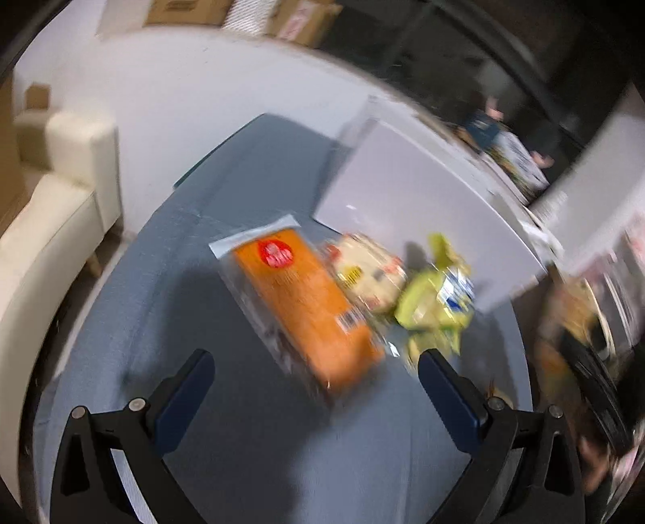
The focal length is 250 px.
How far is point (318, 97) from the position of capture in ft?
1.105

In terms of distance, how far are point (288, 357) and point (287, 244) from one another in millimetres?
84

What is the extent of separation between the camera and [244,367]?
0.457ft

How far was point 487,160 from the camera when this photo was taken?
1.981 ft

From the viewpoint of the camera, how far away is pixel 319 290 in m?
0.171

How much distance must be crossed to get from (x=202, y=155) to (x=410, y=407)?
0.554m

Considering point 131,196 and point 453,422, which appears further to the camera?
point 131,196

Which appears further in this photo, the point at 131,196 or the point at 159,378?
the point at 131,196

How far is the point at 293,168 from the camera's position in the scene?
27.8 centimetres

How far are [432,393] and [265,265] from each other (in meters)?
0.131

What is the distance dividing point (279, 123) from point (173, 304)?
34.1cm

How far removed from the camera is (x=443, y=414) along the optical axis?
78 mm

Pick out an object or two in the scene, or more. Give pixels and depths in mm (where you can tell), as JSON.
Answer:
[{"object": "cream chair", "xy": [44, 226]}, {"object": "white box", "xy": [423, 214], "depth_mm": 209}, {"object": "blue table", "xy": [161, 323], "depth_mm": 128}, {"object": "orange packet", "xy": [306, 306], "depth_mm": 163}, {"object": "pale biscuit pack", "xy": [369, 274], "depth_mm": 205}, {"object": "green-yellow bag", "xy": [440, 294], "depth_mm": 185}]

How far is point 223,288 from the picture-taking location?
0.160 metres

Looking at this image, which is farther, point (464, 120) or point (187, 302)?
point (464, 120)

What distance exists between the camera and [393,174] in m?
0.187

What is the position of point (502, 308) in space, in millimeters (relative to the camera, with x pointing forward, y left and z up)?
(354, -330, -53)

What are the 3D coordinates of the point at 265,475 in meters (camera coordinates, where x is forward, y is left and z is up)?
(0.107, 0.030, -0.112)
